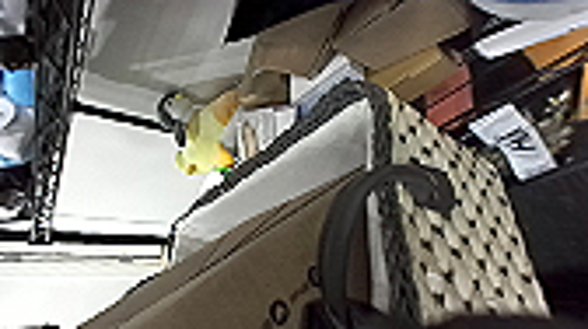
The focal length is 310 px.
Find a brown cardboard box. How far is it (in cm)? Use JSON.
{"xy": [390, 29], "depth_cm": 37.8}
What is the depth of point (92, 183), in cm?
124.9
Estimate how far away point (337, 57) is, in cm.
45.4
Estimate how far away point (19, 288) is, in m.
2.30
